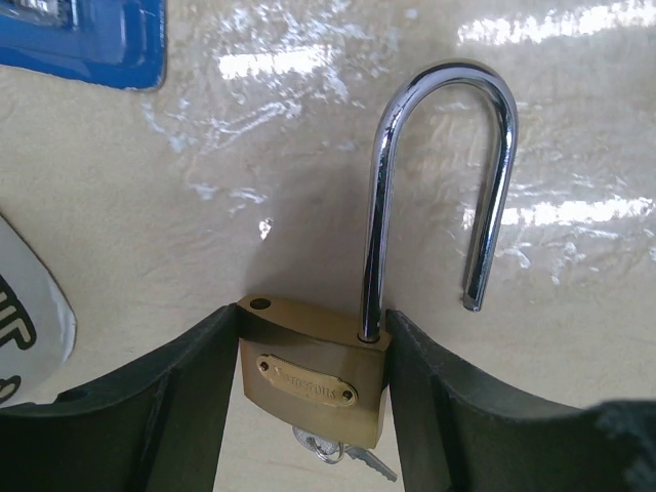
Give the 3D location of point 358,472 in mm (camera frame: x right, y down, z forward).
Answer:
(11, 107, 191)

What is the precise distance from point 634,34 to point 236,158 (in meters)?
0.12

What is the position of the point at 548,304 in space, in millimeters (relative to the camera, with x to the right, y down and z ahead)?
(76, 20, 140)

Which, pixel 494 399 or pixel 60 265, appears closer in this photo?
pixel 494 399

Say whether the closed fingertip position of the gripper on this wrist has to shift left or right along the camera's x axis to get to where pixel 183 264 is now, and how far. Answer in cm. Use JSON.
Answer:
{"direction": "left", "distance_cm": 5.2}

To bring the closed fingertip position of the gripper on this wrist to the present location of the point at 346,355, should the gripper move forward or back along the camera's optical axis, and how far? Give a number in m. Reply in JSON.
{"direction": "back", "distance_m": 0.023}

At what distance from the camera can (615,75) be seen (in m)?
0.11

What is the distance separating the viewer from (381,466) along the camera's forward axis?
0.19 metres

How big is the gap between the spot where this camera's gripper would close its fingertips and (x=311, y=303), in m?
0.008

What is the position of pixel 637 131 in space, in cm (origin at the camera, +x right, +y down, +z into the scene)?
(8.7, -3.4, 11.4)

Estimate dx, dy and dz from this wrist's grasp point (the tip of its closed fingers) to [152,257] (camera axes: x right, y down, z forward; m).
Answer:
(-0.065, -0.021, 0.011)

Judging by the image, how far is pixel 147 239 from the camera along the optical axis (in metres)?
0.16

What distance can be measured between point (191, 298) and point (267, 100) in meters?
0.09

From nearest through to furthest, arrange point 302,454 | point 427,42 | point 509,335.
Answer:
point 427,42, point 509,335, point 302,454

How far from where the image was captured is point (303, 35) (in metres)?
0.12

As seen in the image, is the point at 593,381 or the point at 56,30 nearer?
the point at 56,30

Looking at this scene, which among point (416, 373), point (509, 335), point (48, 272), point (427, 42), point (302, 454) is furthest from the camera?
point (302, 454)

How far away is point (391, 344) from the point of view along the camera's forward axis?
0.416ft

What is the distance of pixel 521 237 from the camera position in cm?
13.2

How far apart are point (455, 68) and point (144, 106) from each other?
0.10 meters

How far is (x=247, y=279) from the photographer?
0.16 metres

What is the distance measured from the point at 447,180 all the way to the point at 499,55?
3.8cm

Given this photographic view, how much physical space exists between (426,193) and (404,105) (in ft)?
0.10

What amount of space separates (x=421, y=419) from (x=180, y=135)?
11.6cm

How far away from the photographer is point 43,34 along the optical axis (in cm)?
12.5

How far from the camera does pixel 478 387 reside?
0.08m

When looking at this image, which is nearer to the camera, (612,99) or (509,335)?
(612,99)
